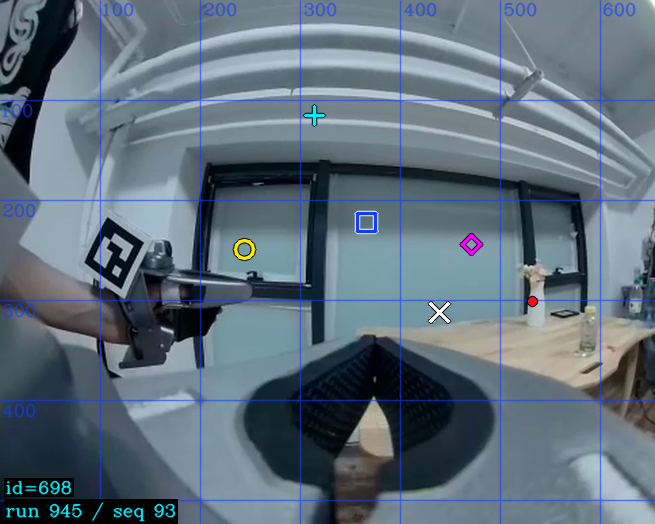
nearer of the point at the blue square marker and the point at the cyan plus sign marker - the point at the cyan plus sign marker
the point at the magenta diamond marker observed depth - 1.37 m
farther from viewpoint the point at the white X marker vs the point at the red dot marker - the point at the white X marker
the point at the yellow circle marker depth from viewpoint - 1.55 m
